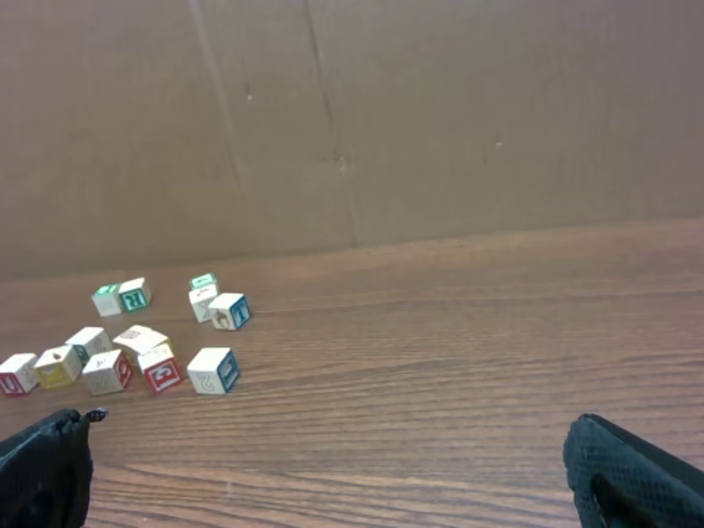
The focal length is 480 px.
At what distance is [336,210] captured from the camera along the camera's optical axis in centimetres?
64.3

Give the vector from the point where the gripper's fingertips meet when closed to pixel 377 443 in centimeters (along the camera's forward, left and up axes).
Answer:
(24.2, -2.1, -9.2)

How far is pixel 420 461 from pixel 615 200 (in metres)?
0.42

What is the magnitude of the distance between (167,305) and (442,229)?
0.37 metres

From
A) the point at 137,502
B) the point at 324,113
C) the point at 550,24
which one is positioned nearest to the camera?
the point at 137,502

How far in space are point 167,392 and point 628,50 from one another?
573 mm

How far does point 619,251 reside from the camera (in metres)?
0.51

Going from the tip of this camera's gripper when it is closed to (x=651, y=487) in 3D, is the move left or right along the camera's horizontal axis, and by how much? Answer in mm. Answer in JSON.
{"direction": "right", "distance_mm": 48}

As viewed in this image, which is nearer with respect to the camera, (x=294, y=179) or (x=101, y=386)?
(x=101, y=386)

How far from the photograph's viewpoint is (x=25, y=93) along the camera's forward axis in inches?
26.58

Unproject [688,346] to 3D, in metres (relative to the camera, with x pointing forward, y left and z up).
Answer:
(0.361, -0.252, -0.062)

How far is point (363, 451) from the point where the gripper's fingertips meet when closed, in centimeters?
25.6

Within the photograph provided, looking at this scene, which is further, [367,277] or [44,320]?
[44,320]

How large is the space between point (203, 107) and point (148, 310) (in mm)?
274

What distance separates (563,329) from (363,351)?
0.572ft

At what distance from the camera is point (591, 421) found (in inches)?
3.49

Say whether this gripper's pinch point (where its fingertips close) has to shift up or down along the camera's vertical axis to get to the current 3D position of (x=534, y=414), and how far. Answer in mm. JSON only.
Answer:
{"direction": "down", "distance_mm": 70}

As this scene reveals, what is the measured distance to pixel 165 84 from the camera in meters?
0.62

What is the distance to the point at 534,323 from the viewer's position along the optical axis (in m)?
0.42

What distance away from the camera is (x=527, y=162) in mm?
565

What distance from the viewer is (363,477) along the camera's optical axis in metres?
0.31

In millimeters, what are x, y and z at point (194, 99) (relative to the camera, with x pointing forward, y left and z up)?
(615, 207, 216)

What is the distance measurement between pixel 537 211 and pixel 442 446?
0.36 m

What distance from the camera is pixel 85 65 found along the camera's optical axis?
2.071 ft

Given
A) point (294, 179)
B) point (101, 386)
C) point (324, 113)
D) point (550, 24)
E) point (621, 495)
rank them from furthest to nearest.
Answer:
point (294, 179)
point (324, 113)
point (550, 24)
point (101, 386)
point (621, 495)

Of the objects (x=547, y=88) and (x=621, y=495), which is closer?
(x=621, y=495)

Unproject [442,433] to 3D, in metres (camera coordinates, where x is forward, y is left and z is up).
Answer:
(0.333, -0.063, -0.118)
